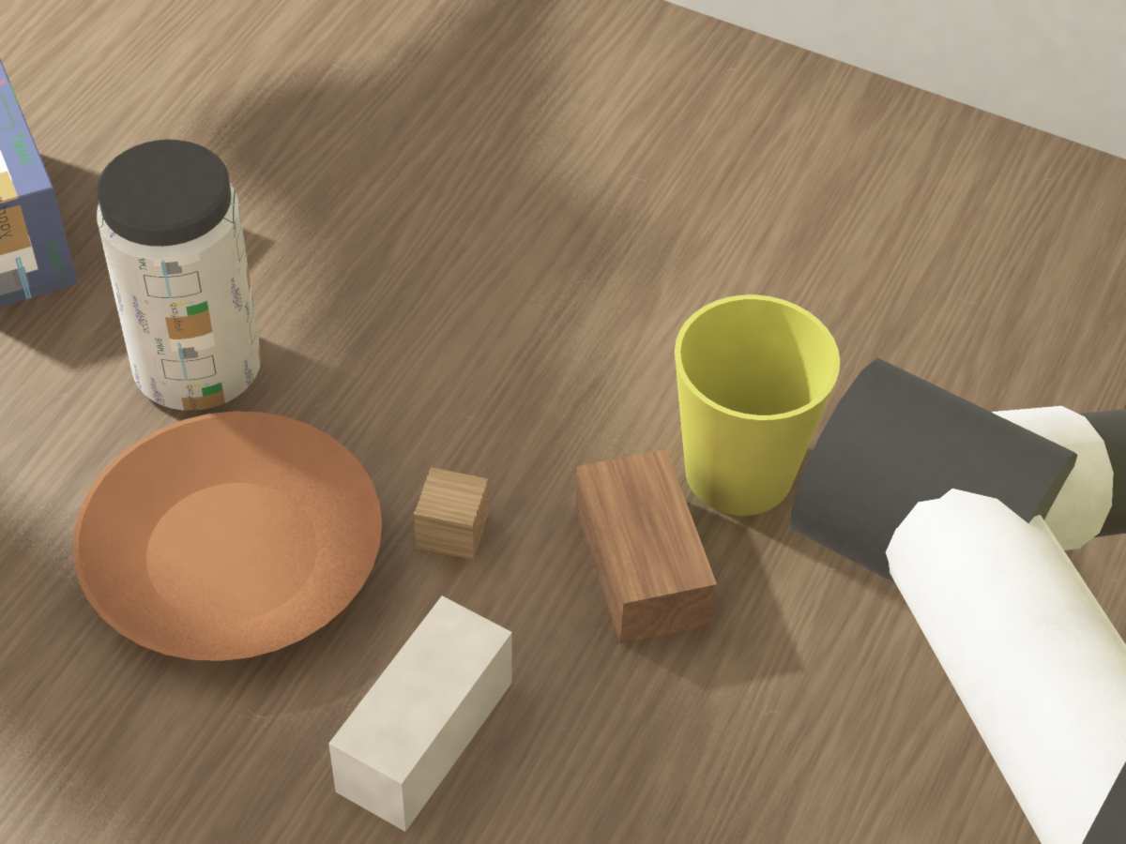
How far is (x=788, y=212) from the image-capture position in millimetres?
1205

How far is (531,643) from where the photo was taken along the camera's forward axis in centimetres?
100.3

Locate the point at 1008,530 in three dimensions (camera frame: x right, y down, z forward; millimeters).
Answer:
(166, 40, 722)

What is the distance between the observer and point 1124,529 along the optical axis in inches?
32.19

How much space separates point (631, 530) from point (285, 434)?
20.2 centimetres

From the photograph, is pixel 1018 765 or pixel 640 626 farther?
pixel 640 626

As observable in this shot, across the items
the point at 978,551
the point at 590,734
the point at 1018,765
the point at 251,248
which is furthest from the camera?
the point at 251,248

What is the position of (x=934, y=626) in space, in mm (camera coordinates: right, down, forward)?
(139, 77, 724)

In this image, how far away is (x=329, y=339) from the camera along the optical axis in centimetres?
113.1

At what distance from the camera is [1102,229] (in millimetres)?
1203

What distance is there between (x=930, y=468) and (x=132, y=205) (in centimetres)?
45.4

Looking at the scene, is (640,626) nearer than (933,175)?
Yes

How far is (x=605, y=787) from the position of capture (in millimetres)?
952

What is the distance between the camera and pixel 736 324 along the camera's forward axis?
1035 millimetres

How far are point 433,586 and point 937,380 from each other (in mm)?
321

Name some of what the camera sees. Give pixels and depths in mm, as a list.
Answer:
- block (645, 546): 997 mm
- cup (756, 379): 1063 mm

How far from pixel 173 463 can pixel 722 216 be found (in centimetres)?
37.6

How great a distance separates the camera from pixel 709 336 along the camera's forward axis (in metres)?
1.03
